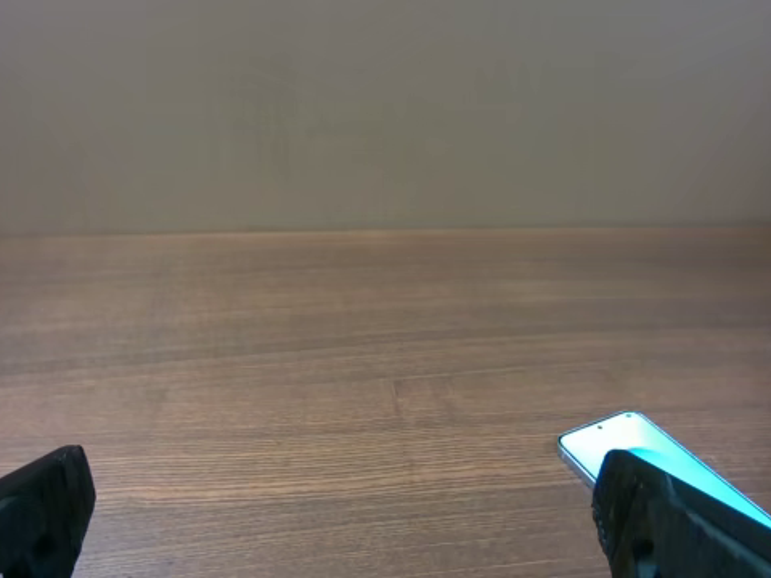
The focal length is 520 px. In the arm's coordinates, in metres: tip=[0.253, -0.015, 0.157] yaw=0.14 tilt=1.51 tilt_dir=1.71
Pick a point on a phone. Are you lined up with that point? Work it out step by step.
Phone: pixel (625, 431)
Going straight down, the gripper lands: below the picture
Error right in the picture ≈ 0.179 m
Error up in the picture ≈ 0.179 m
Picture right, in the arm's axes = (cos(yaw), sin(yaw)) = (cos(0.14), sin(0.14)) = (0.990, 0.140)
Picture up, in the arm's axes = (-sin(yaw), cos(yaw)) = (-0.140, 0.990)
Move = error right × picture right + error up × picture up = 0.179 × (0.990, 0.140) + 0.179 × (-0.140, 0.990) = (0.152, 0.202) m
Target = tip + move = (0.253, -0.015) + (0.152, 0.202) = (0.405, 0.187) m
Distance to move = √(0.152² + 0.202²) = 0.253 m
Lined up (within 0.02 m)? 0.253 ≥ 0.02, so no
